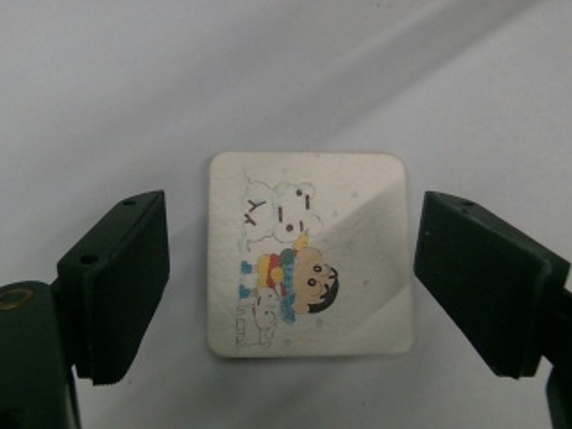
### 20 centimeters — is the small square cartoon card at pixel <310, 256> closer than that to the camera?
Yes.

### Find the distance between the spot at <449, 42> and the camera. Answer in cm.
12.9 centimeters.

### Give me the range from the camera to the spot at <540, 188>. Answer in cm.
12.6 centimeters.

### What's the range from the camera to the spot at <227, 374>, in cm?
10.8 centimeters.

